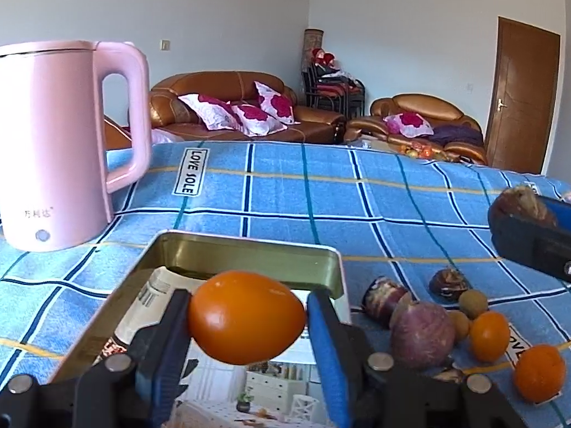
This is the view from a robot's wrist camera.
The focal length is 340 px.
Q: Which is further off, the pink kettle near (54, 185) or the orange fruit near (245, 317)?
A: The pink kettle, it's more distant.
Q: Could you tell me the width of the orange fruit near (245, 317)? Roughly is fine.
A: 4 cm or so.
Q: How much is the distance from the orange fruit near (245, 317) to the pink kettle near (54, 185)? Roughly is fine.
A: 28 cm or so.
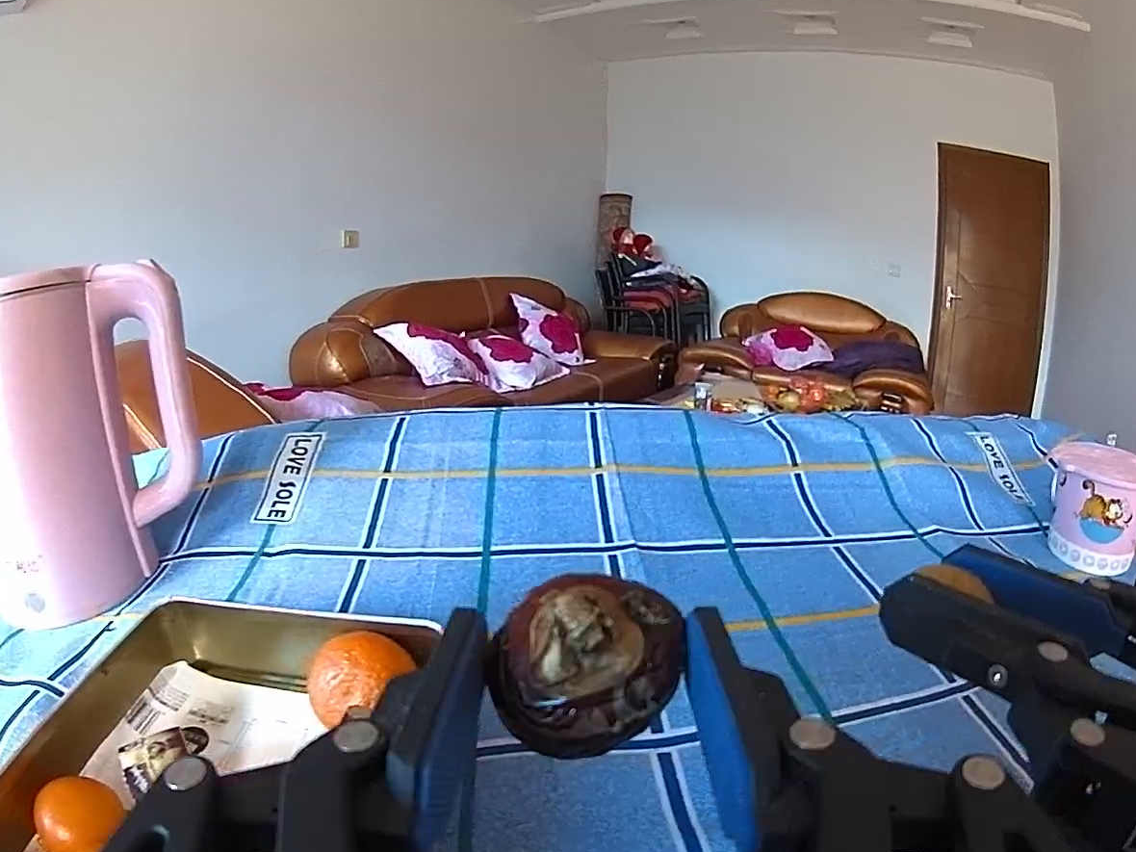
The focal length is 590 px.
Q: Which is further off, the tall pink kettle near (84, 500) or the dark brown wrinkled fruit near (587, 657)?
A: The tall pink kettle, it's more distant.
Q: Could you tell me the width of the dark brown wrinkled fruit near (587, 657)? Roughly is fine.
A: 4 cm or so.
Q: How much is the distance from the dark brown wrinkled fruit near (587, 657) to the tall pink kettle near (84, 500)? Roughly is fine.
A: 34 cm or so.
